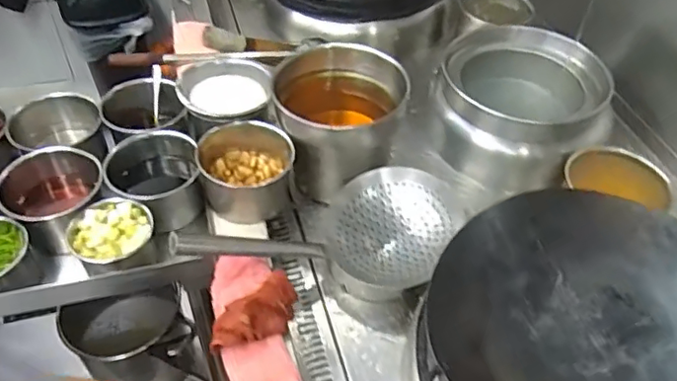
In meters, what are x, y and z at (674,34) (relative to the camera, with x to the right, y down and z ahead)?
(0.786, -0.366, 1.338)

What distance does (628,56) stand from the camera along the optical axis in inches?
56.46

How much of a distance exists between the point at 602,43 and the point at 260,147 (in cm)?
99.5

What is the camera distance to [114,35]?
1.938 metres

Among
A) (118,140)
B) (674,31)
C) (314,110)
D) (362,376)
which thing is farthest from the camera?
(674,31)

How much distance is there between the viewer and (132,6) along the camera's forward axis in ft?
6.316

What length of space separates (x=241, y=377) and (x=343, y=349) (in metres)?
0.200

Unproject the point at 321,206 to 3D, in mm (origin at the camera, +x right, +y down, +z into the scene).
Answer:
(-32, 30, 1053)

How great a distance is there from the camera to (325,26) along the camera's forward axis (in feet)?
4.621

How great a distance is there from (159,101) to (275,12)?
60.1cm

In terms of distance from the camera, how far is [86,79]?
6.820 ft

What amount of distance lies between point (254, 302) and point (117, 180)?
1.197 feet

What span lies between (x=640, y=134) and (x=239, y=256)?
91.4 centimetres

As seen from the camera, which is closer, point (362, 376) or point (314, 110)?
point (362, 376)

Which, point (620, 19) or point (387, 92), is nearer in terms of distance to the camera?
point (387, 92)

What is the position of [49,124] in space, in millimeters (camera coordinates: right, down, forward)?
(-531, -121, 1052)

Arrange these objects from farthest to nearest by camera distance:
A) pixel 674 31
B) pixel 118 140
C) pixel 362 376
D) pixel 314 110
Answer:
pixel 674 31, pixel 314 110, pixel 118 140, pixel 362 376

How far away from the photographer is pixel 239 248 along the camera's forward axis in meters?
0.842

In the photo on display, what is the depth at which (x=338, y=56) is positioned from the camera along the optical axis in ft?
3.418

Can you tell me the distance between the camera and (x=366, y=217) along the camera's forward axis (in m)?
1.017

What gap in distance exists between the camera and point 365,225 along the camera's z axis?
1006mm

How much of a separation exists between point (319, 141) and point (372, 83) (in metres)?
0.186

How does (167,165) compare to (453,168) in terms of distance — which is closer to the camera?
(167,165)
